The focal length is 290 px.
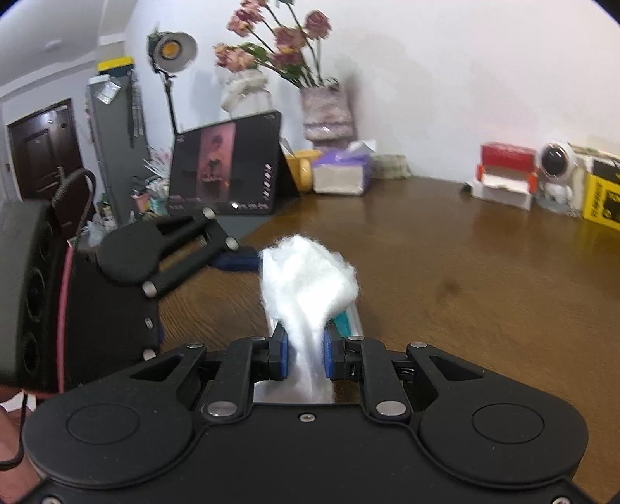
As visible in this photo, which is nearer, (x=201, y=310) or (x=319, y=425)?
(x=319, y=425)

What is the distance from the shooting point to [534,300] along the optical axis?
0.207 meters

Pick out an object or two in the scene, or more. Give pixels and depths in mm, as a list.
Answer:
- white cloth [306, 287]: 129 mm
- tablet [229, 167]: 513 mm

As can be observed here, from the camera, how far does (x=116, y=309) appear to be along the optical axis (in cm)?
12.5

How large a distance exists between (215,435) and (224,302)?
240 millimetres

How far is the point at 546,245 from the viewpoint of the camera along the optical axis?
28.7 centimetres

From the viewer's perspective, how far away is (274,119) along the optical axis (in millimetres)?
466

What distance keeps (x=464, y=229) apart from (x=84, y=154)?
4.048 m

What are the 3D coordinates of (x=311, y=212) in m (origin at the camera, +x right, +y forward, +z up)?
(0.008, 0.476, 0.077)

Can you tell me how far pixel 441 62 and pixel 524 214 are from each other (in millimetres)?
373

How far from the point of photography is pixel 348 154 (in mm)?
515

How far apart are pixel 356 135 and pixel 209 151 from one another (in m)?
0.402

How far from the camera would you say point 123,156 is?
2265mm

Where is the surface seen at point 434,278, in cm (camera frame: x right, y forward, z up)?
(12.6, 26.5, -1.9)

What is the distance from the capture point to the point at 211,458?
1.62 inches

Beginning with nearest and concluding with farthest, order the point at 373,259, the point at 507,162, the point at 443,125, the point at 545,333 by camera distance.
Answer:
the point at 545,333 → the point at 373,259 → the point at 507,162 → the point at 443,125

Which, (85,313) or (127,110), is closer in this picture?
(85,313)

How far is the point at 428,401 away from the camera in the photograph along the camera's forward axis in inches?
2.57
